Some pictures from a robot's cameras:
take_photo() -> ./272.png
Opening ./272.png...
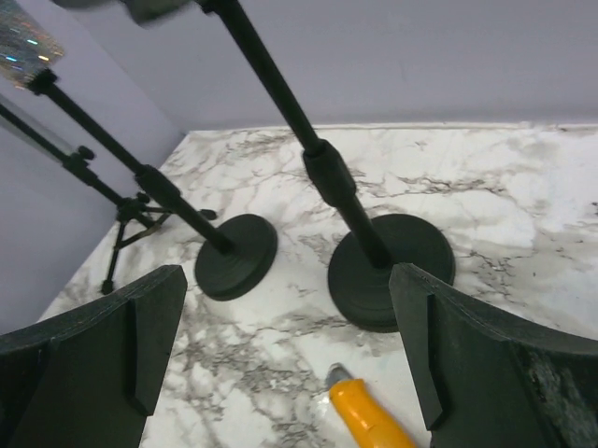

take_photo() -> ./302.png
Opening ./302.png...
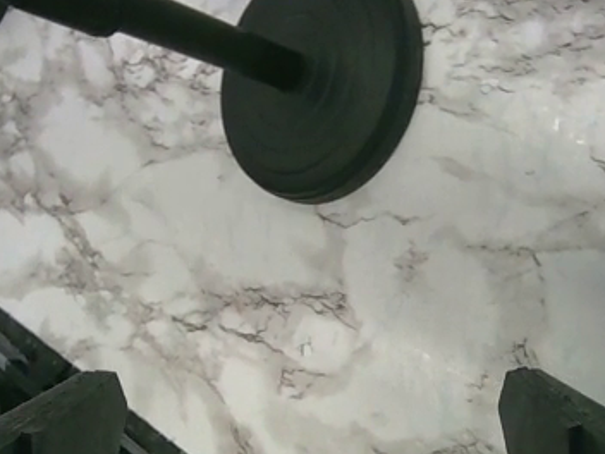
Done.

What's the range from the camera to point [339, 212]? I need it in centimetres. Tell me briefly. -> Roughly 30.3 cm.
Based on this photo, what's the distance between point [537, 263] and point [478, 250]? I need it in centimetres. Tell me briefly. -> About 2.4 cm apart.
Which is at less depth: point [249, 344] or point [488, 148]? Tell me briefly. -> Point [488, 148], by the look of it.
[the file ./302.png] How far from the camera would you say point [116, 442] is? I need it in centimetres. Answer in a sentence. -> Its depth is about 14.3 cm.
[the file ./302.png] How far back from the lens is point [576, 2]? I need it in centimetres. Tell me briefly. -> Estimated at 23.7 cm.
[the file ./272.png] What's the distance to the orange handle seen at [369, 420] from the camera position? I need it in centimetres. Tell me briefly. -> Depth: 24.2 cm.
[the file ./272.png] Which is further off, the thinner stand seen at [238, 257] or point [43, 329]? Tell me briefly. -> the thinner stand seen at [238, 257]
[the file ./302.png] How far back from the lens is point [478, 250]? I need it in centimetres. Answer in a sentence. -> I'd say 25.4 cm.
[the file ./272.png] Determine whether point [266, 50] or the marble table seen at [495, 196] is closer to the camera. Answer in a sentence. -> Point [266, 50] is closer to the camera.
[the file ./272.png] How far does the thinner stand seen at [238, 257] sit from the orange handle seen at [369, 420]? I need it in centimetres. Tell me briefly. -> 21.8 cm
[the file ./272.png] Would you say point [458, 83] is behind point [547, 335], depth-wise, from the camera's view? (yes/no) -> yes
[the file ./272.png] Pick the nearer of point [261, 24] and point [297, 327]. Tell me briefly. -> Going with point [297, 327].
